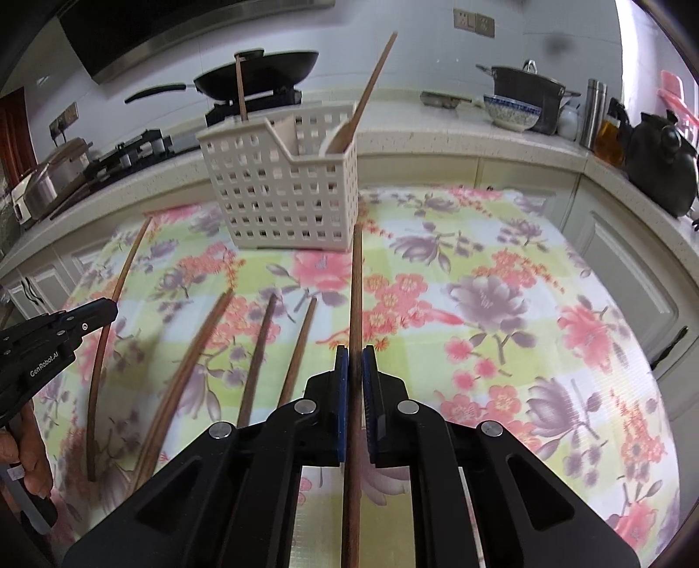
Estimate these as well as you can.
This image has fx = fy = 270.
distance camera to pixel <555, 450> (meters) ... 0.124
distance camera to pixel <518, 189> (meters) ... 0.451
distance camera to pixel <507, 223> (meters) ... 0.323
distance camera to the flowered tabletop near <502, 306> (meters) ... 0.224
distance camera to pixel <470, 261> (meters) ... 0.269
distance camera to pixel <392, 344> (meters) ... 0.204
